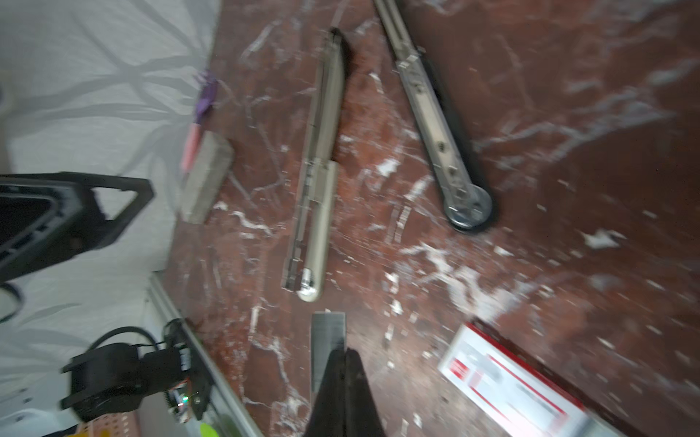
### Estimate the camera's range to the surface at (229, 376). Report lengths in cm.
37.6

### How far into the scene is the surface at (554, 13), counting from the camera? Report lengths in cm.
17.3

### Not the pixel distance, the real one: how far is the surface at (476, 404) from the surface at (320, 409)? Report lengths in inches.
6.6

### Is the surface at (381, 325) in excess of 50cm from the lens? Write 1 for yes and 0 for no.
0

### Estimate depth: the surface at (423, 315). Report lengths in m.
0.206

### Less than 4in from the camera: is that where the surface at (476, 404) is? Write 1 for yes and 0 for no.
0

